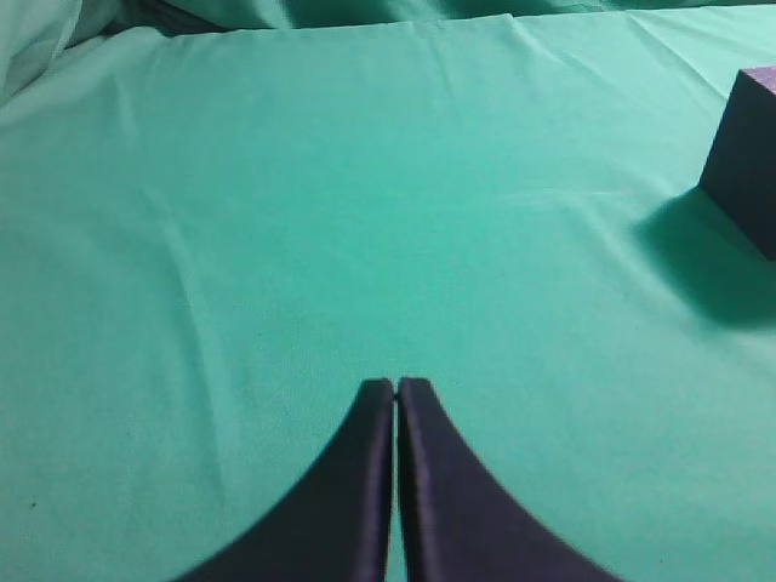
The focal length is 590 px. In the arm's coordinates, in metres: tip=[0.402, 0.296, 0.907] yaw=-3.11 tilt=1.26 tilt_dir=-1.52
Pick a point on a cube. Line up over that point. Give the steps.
Cube: at (747, 153)
Going straight down, the gripper lands: below the picture
Gap right in the picture ~ 0.196 m
Gap up in the picture ~ 0.235 m
Picture right, in the arm's axes = (cos(yaw), sin(yaw)) = (cos(-3.11), sin(-3.11)) = (-1.000, -0.032)
Picture up, in the arm's axes = (-sin(yaw), cos(yaw)) = (0.032, -1.000)
Move = gap right * picture right + gap up * picture up = 0.196 * (-1.000, -0.032) + 0.235 * (0.032, -1.000) = (-0.188, -0.241) m
New position = tip + move = (0.402, 0.296) + (-0.188, -0.241) = (0.214, 0.055) m
Length of the move = sqrt((-0.188)**2 + (-0.241)**2) = 0.306 m
Already lined up (within 0.02 m)? 0.306 >= 0.02, so no
